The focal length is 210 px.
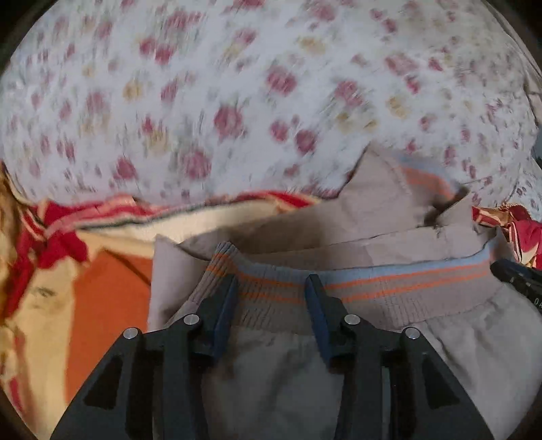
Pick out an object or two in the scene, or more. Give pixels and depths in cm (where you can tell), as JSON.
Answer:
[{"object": "white floral bedsheet", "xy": [237, 95], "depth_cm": 15.0}, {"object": "ribbed hem band", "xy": [390, 288]}, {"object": "taupe jacket", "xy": [339, 230], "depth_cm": 15.0}]

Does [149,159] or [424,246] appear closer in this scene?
[424,246]

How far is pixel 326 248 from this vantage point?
142mm

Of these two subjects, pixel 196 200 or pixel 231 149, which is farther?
pixel 196 200

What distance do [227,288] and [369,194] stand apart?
13.1cm

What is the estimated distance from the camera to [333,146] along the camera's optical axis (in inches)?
6.81

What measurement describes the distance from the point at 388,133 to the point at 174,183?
0.213 metres

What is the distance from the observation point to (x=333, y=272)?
0.421ft

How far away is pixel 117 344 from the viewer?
56 mm

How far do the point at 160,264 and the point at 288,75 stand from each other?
178 millimetres

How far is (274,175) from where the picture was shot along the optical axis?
0.183m

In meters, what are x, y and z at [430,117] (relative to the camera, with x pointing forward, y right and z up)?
(0.163, 0.186, 0.127)

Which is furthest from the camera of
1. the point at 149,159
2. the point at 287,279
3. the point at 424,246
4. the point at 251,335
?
the point at 149,159

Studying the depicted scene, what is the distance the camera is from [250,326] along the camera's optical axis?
0.345 ft

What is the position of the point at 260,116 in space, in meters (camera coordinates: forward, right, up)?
(0.159, -0.009, 0.093)

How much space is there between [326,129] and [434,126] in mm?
148

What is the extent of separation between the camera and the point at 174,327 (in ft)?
0.232

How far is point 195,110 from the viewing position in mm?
151
